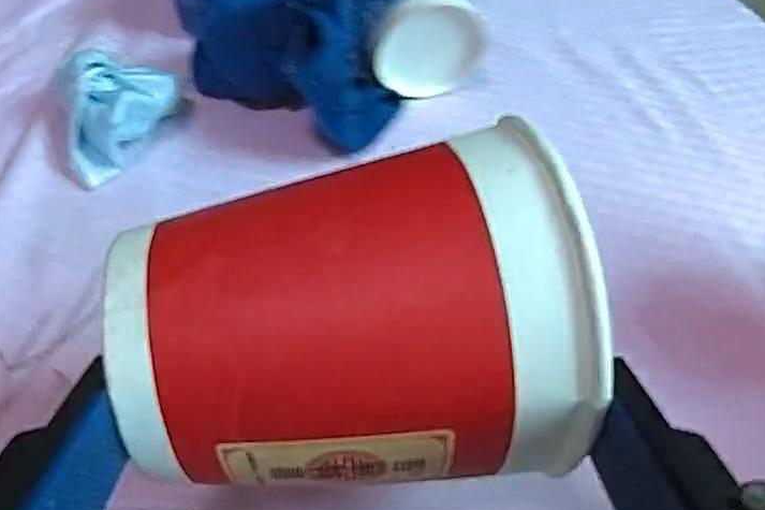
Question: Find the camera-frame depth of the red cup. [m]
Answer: 0.099

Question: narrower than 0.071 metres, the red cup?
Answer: yes

